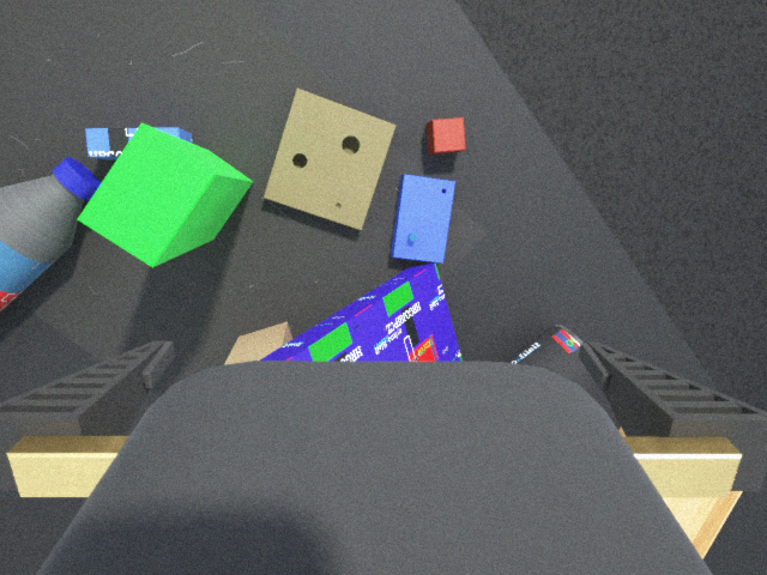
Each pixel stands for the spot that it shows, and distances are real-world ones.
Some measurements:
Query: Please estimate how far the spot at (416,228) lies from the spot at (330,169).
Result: about 3.3 in
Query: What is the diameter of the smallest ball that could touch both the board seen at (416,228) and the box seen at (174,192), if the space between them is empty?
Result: about 4.7 in
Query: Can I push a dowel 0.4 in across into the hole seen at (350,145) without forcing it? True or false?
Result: true
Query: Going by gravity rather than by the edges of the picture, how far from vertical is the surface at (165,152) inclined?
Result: about 90°
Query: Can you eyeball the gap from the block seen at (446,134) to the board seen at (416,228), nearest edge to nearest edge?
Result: about 0.8 in
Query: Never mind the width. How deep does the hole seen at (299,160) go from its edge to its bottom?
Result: about 0.5 in
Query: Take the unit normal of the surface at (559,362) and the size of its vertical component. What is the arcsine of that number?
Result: about 52°
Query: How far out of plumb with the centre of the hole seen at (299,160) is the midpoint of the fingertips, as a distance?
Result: about 2.8 in
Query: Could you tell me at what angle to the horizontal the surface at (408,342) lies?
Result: about 51°
